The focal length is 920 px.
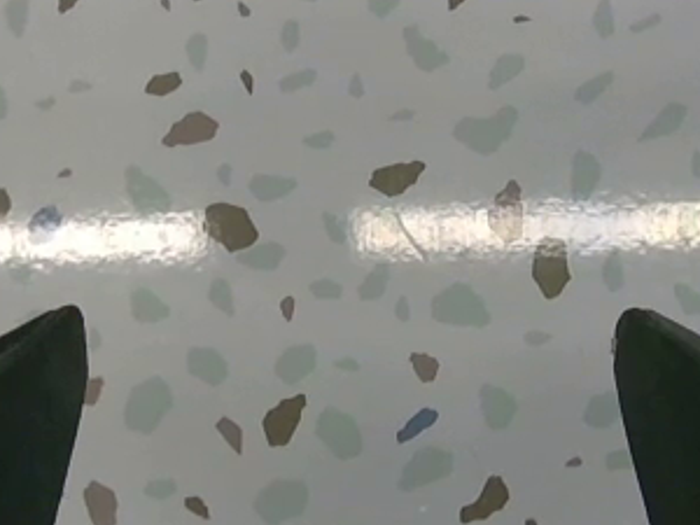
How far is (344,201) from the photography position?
1.053ft

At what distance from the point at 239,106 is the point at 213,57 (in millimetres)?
21

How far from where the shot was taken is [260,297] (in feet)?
1.064

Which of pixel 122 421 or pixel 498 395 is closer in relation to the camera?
pixel 498 395

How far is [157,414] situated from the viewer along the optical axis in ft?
1.079

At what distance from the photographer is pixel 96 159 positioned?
337 millimetres

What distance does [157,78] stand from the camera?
0.334 metres

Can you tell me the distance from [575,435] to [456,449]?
0.130 feet

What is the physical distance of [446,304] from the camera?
0.314 m

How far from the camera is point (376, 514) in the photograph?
1.033 feet

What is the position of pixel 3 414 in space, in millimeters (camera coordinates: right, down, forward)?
(-43, 19, 116)

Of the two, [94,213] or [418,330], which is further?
[94,213]

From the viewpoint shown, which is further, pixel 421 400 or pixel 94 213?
pixel 94 213

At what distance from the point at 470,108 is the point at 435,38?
0.028 metres

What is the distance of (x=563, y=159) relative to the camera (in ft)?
1.016

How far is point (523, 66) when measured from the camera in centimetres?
31.3

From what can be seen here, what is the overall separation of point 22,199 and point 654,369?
270 mm

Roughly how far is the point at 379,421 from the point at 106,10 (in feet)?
0.591

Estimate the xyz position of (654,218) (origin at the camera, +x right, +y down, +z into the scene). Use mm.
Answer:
(101, -15, 304)

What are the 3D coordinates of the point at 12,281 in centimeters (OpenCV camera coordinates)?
(-12.5, 0.7, 34.0)

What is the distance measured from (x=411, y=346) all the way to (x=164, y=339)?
0.088 meters
